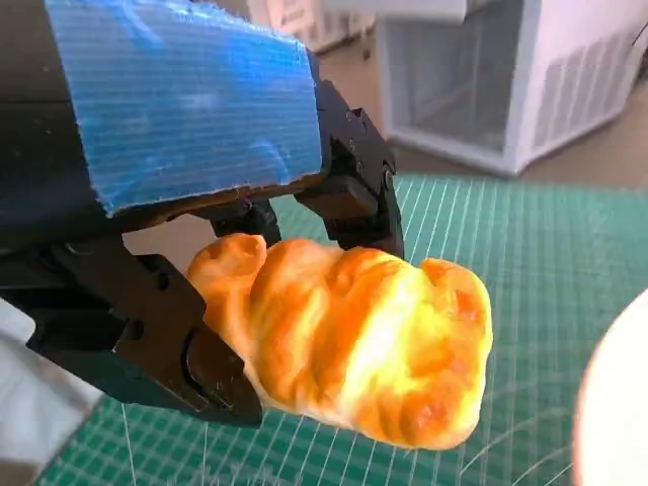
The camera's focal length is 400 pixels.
(1) Distance of the spot at pixel <440, 254> from the lens?
1) 2 inches
2) 11 inches
3) 5 inches
Solution: 2)
(2) closest to cam between the spot at pixel <95, 410> and the spot at pixel <290, 197>?
1) the spot at pixel <290, 197>
2) the spot at pixel <95, 410>
Solution: 2)
(3) How far from the camera would you say the spot at pixel <152, 470> is?
1) 4 inches
2) 8 inches
Solution: 2)
(4) How far is the spot at pixel <552, 438> from me, looking through this camera?
1) 4 inches
2) 7 inches
3) 13 inches
Solution: 2)
(5) what is distance of the spot at pixel <493, 257> to the camera
1) 108 inches
2) 11 inches
3) 50 inches
4) 23 inches
Solution: 2)
